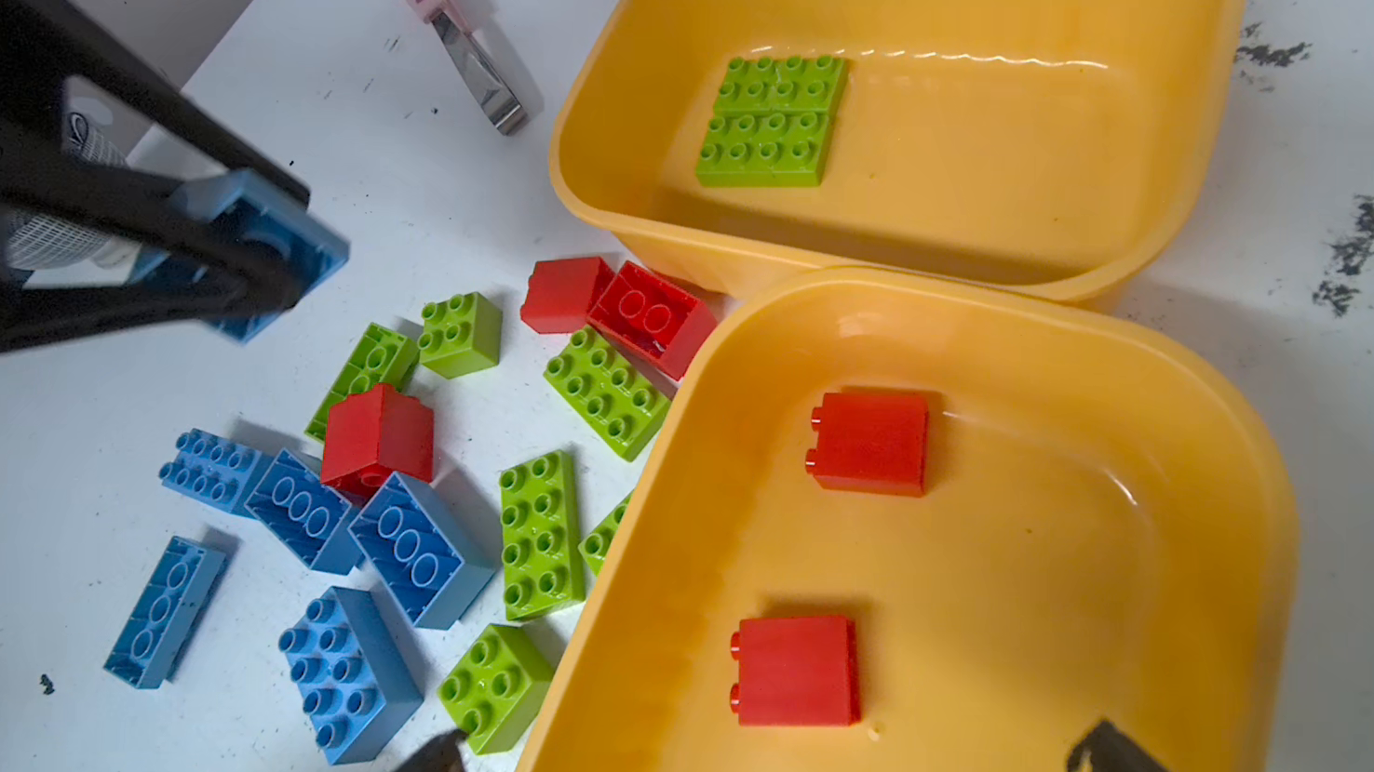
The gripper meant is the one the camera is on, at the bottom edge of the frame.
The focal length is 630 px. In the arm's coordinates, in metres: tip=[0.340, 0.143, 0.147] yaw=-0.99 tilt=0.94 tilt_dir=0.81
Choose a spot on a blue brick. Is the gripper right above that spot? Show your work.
Blue brick: at (319, 250)
Going straight down, the gripper lands at: (891, 740)
Offset right in the picture ≈ -0.148 m
Offset up in the picture ≈ 0.128 m
Picture right, in the arm's axes = (cos(yaw), sin(yaw)) = (cos(-0.99), sin(-0.99)) = (0.549, -0.836)
Picture up, in the arm's axes = (-sin(yaw), cos(yaw)) = (0.836, 0.549)
Move = offset right × picture right + offset up × picture up = -0.148 × (0.549, -0.836) + 0.128 × (0.836, 0.549) = (0.026, 0.194) m
New position = tip + move = (0.340, 0.143) + (0.026, 0.194) = (0.366, 0.337) m
Distance to move = √(0.026² + 0.194²) = 0.196 m
Lined up (within 0.02 m)? 0.196 ≥ 0.02, so no
